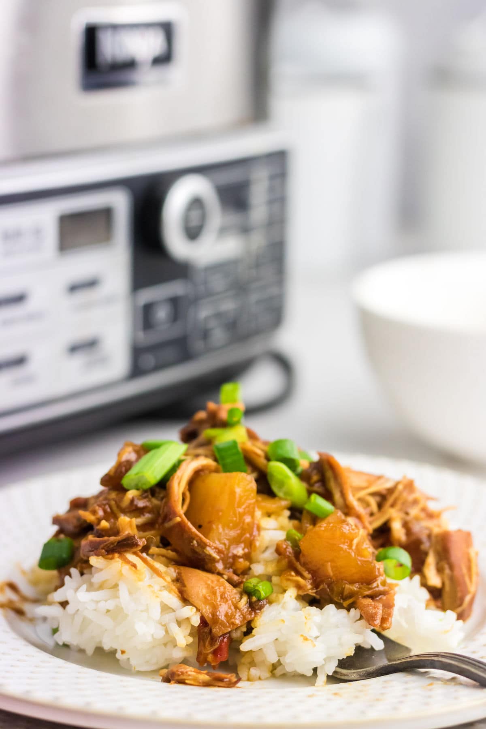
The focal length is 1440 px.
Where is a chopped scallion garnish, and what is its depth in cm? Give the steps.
Pixel: (154, 466)
Edges: (125, 488), (183, 443)
Size in pixels = sqrt((183 - 125)**2 + (488 - 443)**2) = 73 px
Real size ~ 2.9 cm
Depth = focal length * real size / size in pixels = 1440 * 2.9 / 73 = 57.2 cm
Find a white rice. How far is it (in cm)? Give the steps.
Pixel: (258, 653)
Edges: (36, 609), (462, 630)
Size in pixels = sqrt((462 - 36)**2 + (630 - 609)**2) = 427 px
Real size ~ 15.9 cm
Depth = focal length * real size / size in pixels = 1440 * 15.9 / 427 = 53.6 cm
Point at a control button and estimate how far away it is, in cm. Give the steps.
Pixel: (190, 217)
Edges: (182, 261), (197, 174)
Size in pixels = sqrt((197 - 182)**2 + (261 - 174)**2) = 88 px
Real size ~ 4.5 cm
Depth = focal length * real size / size in pixels = 1440 * 4.5 / 88 = 73.6 cm
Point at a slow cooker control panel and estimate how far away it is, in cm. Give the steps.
Pixel: (208, 258)
Edges: (167, 366), (250, 158)
Size in pixels = sqrt((250 - 167)**2 + (366 - 158)**2) = 224 px
Real size ~ 11.7 cm
Depth = focal length * real size / size in pixels = 1440 * 11.7 / 224 = 75.2 cm
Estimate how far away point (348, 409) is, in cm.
82.5
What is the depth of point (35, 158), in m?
0.664
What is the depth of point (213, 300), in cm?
76.2
